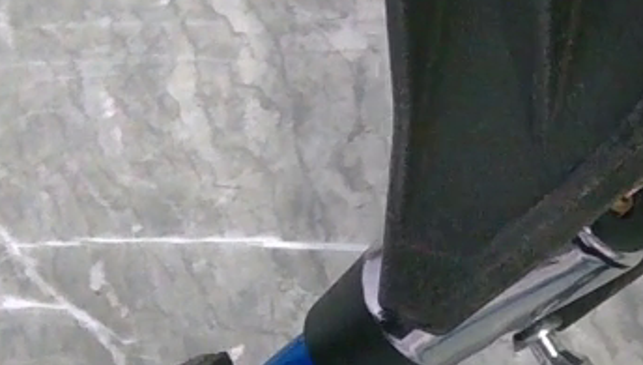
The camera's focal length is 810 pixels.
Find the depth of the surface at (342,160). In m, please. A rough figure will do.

It's 0.25 meters away.

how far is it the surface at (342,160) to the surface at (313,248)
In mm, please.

Roughly 29 millimeters.

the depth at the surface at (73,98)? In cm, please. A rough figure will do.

The depth is 30 centimeters.

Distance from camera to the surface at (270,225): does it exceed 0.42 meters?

No

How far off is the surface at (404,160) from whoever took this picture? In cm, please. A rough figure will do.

It's 11 centimeters away.

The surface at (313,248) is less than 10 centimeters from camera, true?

No

